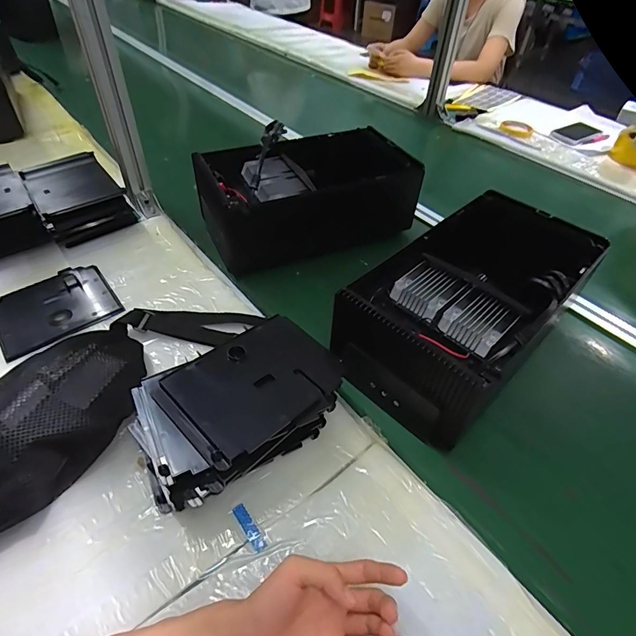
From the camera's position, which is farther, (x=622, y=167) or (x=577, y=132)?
(x=577, y=132)

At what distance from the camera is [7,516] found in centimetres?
38.2

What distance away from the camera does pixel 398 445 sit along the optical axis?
49.2cm

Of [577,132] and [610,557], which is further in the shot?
[577,132]

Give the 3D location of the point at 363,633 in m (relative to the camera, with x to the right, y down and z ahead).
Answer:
(0.038, 0.262, 0.343)

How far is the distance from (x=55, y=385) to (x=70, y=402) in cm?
2.6

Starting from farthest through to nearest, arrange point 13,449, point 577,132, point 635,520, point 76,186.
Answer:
point 577,132
point 76,186
point 635,520
point 13,449

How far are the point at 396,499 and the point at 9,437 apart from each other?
0.381 m

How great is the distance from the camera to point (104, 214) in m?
0.715

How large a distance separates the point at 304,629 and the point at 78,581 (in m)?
0.216

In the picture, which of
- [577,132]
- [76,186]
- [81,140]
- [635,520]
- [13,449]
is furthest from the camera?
[577,132]

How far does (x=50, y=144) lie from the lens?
3.282 ft

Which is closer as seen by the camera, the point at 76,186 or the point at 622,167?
the point at 76,186

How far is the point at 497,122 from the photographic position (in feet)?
3.816

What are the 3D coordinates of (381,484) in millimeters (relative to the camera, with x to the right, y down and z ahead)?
(68, 179, 443)

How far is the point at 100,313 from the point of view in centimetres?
59.6

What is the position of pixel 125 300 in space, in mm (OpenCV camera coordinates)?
(-291, -26, 620)

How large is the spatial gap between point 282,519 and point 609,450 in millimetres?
478

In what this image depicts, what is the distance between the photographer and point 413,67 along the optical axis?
1.369 m

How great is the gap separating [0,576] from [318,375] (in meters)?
0.350

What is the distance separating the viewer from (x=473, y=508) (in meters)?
0.445

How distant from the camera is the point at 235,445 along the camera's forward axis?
0.380 metres

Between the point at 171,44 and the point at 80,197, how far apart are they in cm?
203.7
